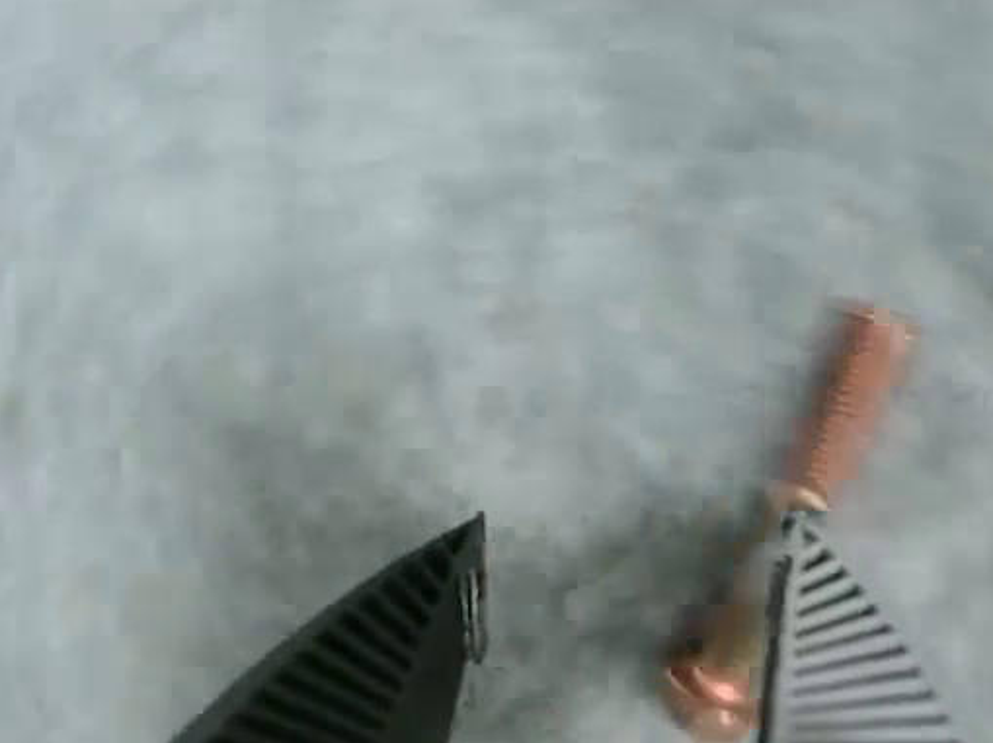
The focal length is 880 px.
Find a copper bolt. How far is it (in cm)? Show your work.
Pixel: (713, 681)
Edge pixels: (694, 734), (872, 307)
Size in the image = √((872 − 694)² + (734 − 307)²) = 463 px
True size ≈ 8.7 cm
Depth = focal length × true size ÷ size in the image = 880 × 8.7 ÷ 463 = 16.5 cm
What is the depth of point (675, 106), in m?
0.141
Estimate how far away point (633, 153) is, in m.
0.145
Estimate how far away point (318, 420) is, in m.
0.178
